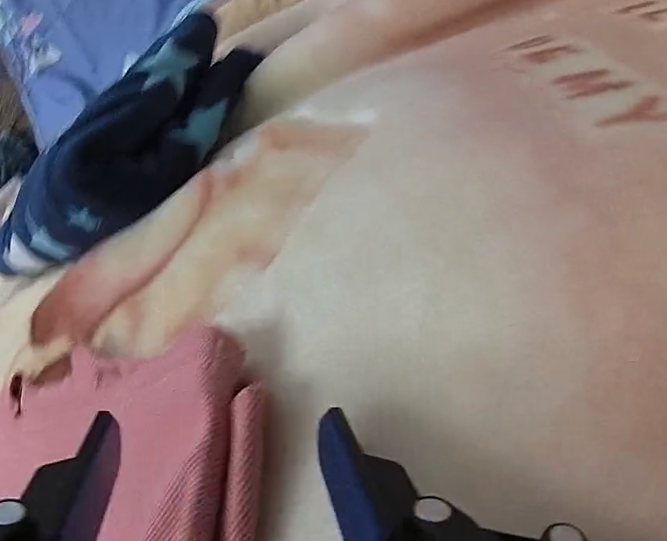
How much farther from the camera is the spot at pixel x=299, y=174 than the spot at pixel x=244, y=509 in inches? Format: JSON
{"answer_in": 3.6}

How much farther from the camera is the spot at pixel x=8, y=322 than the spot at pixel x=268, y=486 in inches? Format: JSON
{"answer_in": 10.1}

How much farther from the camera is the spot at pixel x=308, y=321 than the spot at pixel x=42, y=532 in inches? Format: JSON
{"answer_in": 3.9}

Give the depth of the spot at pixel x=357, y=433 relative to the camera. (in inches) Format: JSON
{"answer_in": 5.0}

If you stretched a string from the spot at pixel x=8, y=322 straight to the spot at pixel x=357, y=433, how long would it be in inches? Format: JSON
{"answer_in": 16.6}

